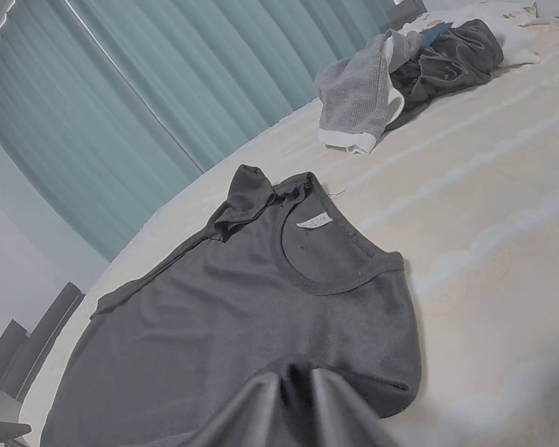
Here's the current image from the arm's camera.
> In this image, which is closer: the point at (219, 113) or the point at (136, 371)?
the point at (136, 371)
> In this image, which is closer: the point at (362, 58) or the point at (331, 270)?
the point at (331, 270)
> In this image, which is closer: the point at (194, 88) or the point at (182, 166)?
the point at (194, 88)
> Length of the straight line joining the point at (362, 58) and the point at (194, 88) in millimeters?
1447 mm
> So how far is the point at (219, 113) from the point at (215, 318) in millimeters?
1588 mm
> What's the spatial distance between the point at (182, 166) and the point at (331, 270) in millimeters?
1782 mm
